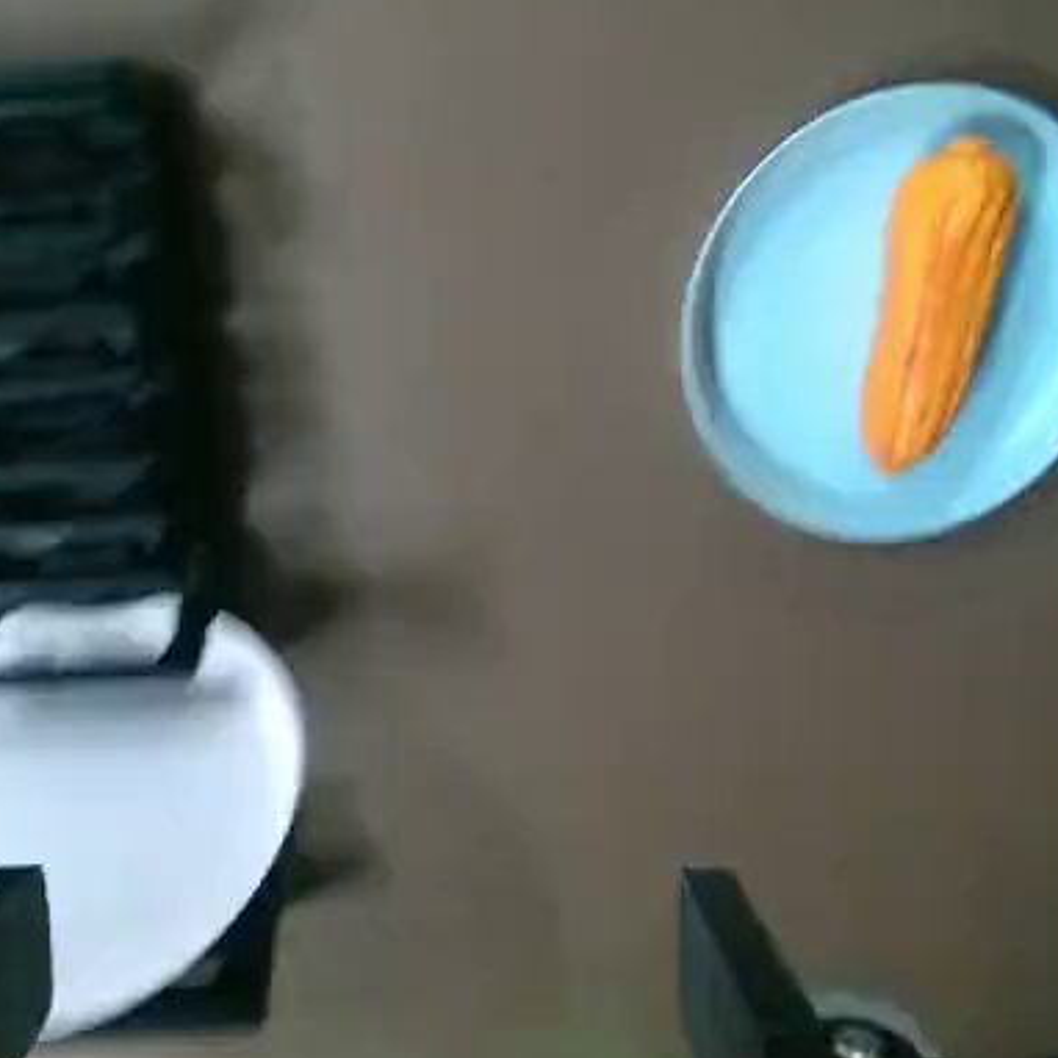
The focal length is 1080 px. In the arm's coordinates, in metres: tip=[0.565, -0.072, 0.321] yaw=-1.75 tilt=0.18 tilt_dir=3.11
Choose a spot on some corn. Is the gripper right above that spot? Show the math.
Corn: at (940, 300)
Where the gripper would land: (391, 413)
Gap right in the picture ~ 0.214 m
Gap up in the picture ~ 0.050 m
Picture right, in the arm's axes = (cos(yaw), sin(yaw)) = (cos(-1.75), sin(-1.75)) = (-0.178, -0.984)
Picture up, in the arm's axes = (-sin(yaw), cos(yaw)) = (0.984, -0.178)
Move = gap right * picture right + gap up * picture up = 0.214 * (-0.178, -0.984) + 0.050 * (0.984, -0.178) = (0.011, -0.219) m
New position = tip + move = (0.565, -0.072) + (0.011, -0.219) = (0.576, -0.291) m
Length of the move = sqrt(0.011**2 + (-0.219)**2) = 0.219 m
Lined up (within 0.02 m)? 0.219 >= 0.02, so no
